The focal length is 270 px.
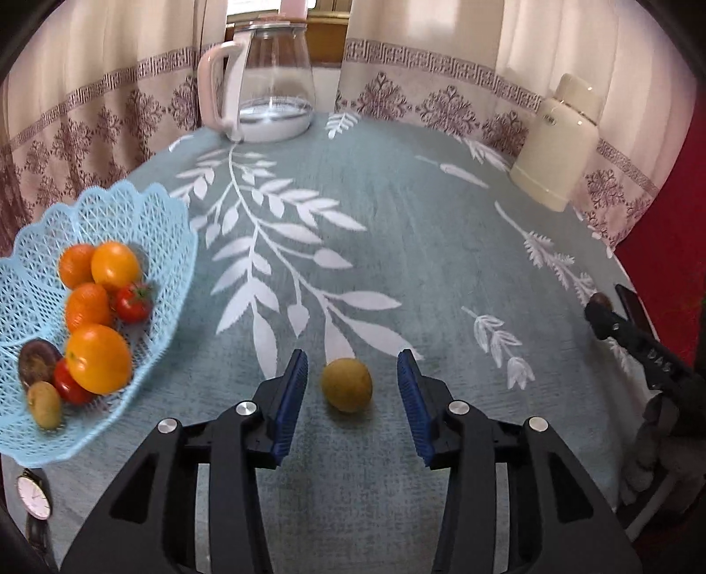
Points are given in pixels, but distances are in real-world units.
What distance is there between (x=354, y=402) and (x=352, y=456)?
0.03m

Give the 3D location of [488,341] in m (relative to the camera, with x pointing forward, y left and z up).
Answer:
(0.171, -0.097, -0.037)

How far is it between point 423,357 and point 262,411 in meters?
0.11

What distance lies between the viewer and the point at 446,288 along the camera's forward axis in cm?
19.8

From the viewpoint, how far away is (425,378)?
0.313 feet

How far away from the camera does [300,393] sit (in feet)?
0.33

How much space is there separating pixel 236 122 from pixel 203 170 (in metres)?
0.11

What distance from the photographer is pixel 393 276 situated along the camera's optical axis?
0.652 ft

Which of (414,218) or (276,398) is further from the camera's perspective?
(414,218)

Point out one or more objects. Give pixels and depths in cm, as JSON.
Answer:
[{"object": "tablecloth", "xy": [397, 230], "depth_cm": 23.4}]

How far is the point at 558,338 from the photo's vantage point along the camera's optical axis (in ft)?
0.59

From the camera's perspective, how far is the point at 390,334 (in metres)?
0.17

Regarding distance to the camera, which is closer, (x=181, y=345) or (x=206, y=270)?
(x=181, y=345)

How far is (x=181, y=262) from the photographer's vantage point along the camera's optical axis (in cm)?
13.5

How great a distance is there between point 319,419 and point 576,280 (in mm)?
308

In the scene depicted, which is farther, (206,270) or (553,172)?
(553,172)

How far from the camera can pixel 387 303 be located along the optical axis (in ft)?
0.59

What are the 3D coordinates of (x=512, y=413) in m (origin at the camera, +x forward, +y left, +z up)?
(0.137, -0.103, -0.079)
